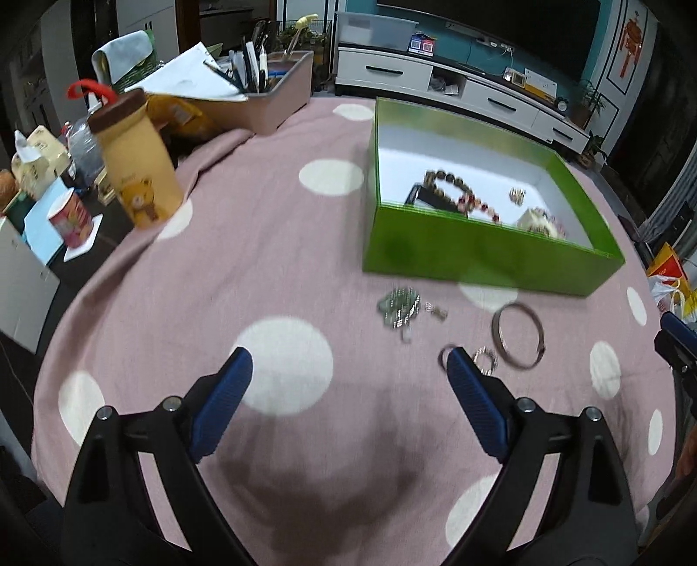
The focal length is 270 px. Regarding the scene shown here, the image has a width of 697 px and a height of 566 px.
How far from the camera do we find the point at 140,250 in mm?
198

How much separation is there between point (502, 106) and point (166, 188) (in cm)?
202.5

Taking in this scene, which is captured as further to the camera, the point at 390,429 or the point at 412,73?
the point at 412,73

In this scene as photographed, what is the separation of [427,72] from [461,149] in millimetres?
1543

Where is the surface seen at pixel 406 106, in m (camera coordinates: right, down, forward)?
(0.070, -0.206, 0.272)

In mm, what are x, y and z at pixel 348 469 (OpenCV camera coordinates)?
(0, 121, 135)

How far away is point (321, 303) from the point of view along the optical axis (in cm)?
20.0

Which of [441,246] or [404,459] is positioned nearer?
[404,459]

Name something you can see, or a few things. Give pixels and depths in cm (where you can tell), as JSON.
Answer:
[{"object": "metal bangle", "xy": [518, 335]}, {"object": "green box", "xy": [479, 247], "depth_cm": 17.8}, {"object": "red can", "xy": [70, 217]}, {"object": "yellow bear cup", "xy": [134, 165], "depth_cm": 17.1}]

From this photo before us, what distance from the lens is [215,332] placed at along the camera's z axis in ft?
0.58

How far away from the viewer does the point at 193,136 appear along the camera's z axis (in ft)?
0.99

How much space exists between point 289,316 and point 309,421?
77mm

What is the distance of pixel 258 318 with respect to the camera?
0.614ft

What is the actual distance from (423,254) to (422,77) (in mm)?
1759

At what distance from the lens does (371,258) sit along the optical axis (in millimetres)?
201

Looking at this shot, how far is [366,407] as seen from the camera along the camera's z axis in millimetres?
160

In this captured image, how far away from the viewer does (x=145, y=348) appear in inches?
6.26

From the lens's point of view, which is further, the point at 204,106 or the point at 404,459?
the point at 204,106
